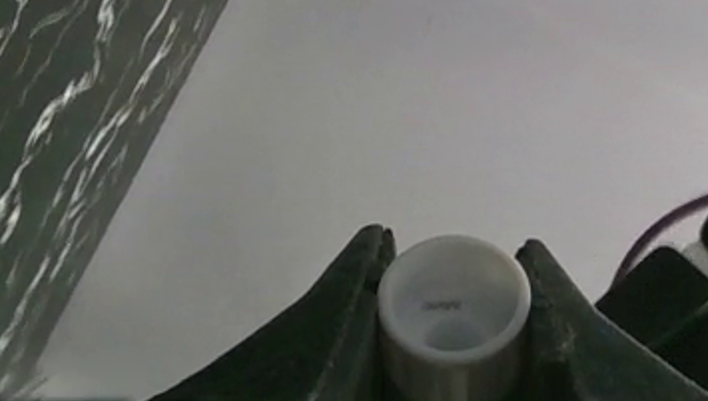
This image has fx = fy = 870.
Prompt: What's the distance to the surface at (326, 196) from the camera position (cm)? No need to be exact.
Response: 77 centimeters, roughly.

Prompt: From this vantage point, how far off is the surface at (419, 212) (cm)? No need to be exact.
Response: About 77 centimeters from the camera.

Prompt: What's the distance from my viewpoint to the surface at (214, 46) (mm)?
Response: Looks like 759 millimeters.

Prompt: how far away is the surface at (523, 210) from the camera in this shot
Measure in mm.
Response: Looks like 762 millimeters.

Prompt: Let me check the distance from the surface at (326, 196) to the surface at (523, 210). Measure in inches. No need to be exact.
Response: Approximately 7 inches.

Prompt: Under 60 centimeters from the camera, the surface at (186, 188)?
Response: No.

